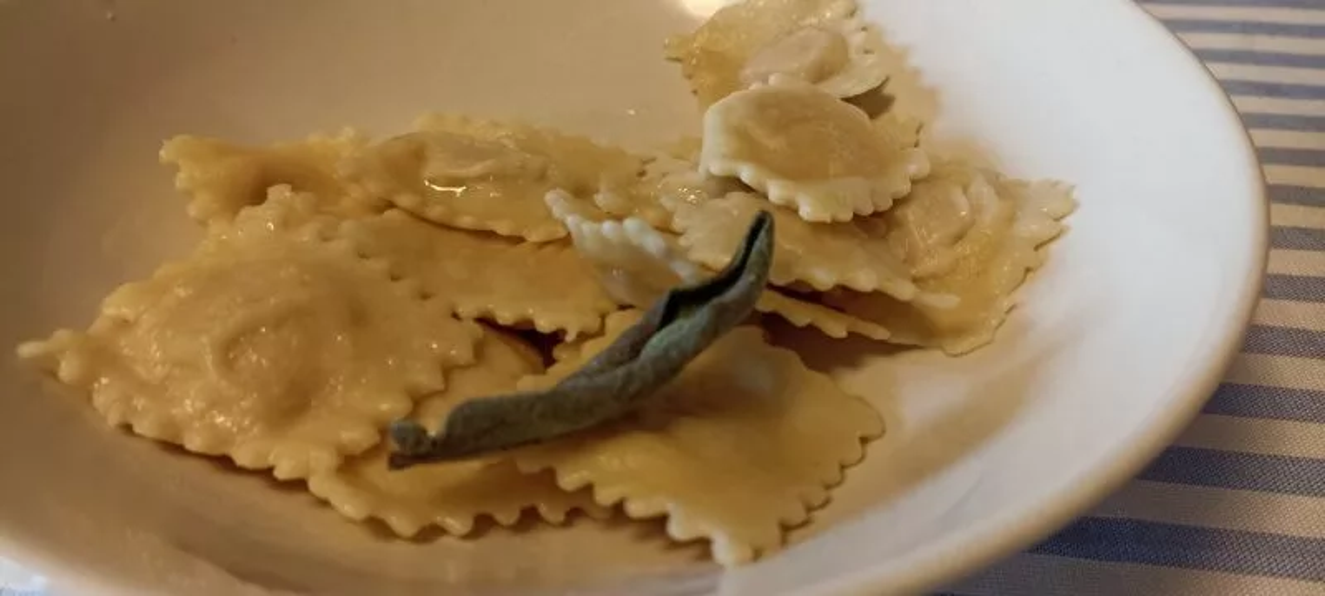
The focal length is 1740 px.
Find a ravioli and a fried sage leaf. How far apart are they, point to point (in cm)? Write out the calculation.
Ravioli: at (262, 348), depth ≈ 24.8 cm
Fried sage leaf: at (608, 368), depth ≈ 23.3 cm
Offset in the image plane ≈ 5.0 cm
Depth offset = 24.8 - 23.3 = 1.5 cm
Straight-line distance = √(offset in the image plane² + depth offset²) = √(5.0² + 1.5²) = 5.2 cm
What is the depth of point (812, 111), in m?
0.28
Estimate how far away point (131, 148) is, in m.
0.29
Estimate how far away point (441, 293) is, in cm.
26.7
